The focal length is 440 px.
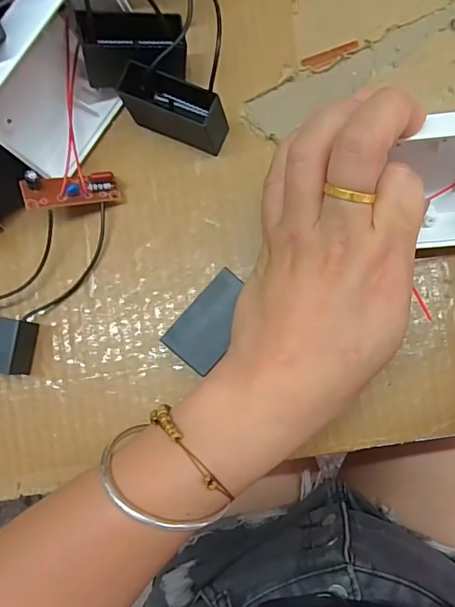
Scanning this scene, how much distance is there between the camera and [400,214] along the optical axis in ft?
0.541

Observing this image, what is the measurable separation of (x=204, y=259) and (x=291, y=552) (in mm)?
247

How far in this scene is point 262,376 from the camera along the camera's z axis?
0.587 ft

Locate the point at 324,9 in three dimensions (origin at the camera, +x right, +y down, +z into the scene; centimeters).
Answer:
(5.4, -15.5, 25.3)

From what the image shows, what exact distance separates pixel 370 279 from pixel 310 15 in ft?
0.553

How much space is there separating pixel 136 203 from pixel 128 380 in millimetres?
94

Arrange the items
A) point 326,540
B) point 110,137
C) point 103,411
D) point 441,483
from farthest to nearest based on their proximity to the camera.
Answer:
point 441,483
point 326,540
point 110,137
point 103,411

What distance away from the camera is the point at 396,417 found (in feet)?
0.688

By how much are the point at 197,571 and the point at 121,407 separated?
0.228 metres

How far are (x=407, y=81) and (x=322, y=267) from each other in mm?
135

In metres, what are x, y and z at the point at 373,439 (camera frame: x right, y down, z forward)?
(0.074, 0.070, 0.210)

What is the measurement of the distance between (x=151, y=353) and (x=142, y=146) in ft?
0.364

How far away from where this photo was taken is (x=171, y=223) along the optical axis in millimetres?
248

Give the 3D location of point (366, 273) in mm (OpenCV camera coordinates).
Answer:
(53, -11, 165)

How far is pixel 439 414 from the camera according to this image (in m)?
0.205

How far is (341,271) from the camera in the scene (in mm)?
167

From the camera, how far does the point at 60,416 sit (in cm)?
24.3

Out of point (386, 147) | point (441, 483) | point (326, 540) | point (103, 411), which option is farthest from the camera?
point (441, 483)

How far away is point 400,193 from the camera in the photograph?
16.4 cm

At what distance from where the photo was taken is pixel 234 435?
0.572 feet

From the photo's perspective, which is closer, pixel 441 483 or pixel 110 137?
pixel 110 137

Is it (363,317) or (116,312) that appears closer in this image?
(363,317)

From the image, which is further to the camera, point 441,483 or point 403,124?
point 441,483
